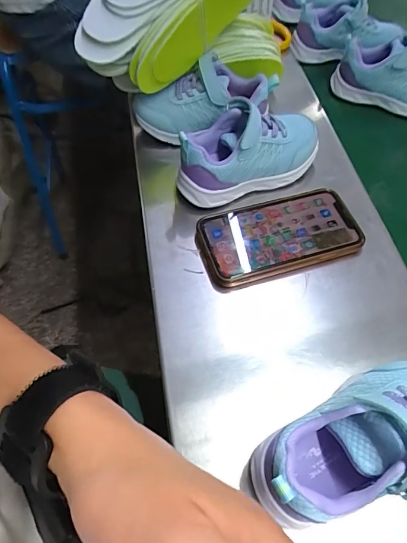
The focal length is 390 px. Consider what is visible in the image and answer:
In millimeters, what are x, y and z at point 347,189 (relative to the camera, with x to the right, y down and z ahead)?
(158, -90, 429)

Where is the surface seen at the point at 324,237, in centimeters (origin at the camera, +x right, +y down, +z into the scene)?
(11.7, -3.3, 37.8)

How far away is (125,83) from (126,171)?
1.216 m

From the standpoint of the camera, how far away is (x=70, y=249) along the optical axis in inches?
48.99

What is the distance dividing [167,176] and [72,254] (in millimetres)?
817

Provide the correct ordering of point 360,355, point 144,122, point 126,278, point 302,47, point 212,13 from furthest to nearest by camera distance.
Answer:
point 126,278
point 302,47
point 144,122
point 212,13
point 360,355

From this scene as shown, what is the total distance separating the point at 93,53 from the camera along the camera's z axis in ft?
1.204

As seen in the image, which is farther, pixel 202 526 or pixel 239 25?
pixel 239 25

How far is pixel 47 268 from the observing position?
123.1cm

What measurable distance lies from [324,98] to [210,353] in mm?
420

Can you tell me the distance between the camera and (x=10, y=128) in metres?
1.319

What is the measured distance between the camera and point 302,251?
0.368m

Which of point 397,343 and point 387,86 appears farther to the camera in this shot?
point 387,86

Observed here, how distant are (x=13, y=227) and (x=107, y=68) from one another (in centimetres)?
99.6

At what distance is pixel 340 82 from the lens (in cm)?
52.8

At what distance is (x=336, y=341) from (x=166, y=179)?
303 mm

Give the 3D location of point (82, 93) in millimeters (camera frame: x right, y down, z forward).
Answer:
(-266, -391, 861)

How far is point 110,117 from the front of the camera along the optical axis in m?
0.979

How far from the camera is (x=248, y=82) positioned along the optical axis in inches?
17.18

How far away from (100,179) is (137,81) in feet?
4.431

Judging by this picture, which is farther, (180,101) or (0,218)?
(0,218)

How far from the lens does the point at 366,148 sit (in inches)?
19.66

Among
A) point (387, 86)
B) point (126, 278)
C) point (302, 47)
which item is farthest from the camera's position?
point (126, 278)
